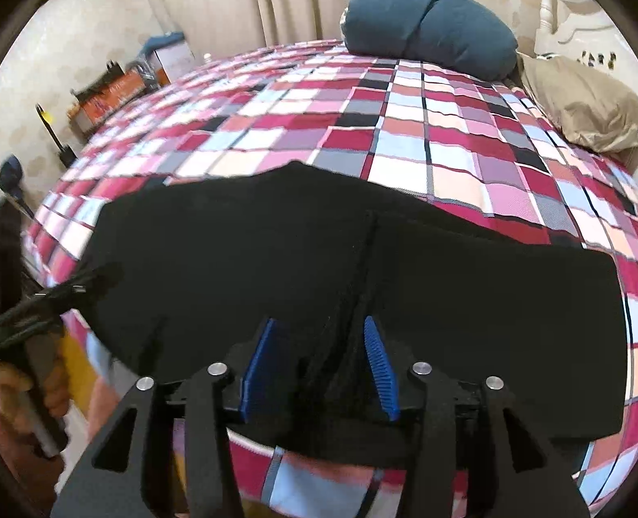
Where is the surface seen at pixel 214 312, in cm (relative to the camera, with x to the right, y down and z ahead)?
(-7.8, 4.0, 17.3)

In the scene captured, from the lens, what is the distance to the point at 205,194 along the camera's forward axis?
242 millimetres

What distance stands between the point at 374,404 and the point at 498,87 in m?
0.754

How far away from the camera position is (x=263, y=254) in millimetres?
195

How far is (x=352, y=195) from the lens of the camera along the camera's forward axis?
0.667ft

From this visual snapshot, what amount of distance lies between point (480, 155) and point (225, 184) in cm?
31.8

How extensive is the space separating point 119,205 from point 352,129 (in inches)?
13.71

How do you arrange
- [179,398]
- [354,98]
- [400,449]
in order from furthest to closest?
1. [354,98]
2. [400,449]
3. [179,398]

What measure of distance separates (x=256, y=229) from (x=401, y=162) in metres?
0.176

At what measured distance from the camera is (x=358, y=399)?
12.7cm

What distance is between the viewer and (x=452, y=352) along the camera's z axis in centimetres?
13.1

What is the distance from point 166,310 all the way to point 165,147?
1.203 feet

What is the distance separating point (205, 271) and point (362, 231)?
0.433ft

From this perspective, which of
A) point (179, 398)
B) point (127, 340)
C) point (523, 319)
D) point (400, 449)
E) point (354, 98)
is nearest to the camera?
point (179, 398)

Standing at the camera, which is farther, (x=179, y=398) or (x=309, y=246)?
(x=309, y=246)

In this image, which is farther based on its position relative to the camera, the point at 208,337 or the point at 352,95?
the point at 352,95

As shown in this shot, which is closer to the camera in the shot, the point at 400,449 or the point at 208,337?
the point at 400,449

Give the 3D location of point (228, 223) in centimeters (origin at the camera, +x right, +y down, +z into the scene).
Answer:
(-8.3, -3.2, 21.8)

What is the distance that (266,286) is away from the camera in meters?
0.181

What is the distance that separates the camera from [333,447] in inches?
4.46

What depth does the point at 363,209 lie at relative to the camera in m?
0.196

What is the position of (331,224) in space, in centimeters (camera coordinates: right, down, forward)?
(1.0, -2.8, 20.0)

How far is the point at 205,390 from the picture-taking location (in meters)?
0.061
